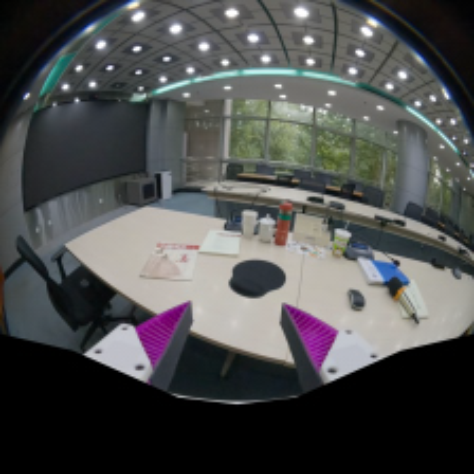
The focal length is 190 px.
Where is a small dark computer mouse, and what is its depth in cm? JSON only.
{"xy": [356, 299], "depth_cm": 52.8}
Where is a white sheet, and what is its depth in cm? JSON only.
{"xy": [221, 244], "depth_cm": 91.1}
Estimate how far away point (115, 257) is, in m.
0.741
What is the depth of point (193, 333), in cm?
45.0
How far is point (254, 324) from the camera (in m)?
0.487
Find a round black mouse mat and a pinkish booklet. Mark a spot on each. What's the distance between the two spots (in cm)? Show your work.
Round black mouse mat: at (257, 278), depth ≈ 69.0 cm
Pinkish booklet: at (170, 263), depth ≈ 74.0 cm
Gap in the image plane ≈ 36.0 cm
Depth gap = 74.0 - 69.0 = 5.0 cm
Straight-line distance = √(gap in the image plane² + depth gap²) = √(36.0² + 5.0²) = 36.3 cm
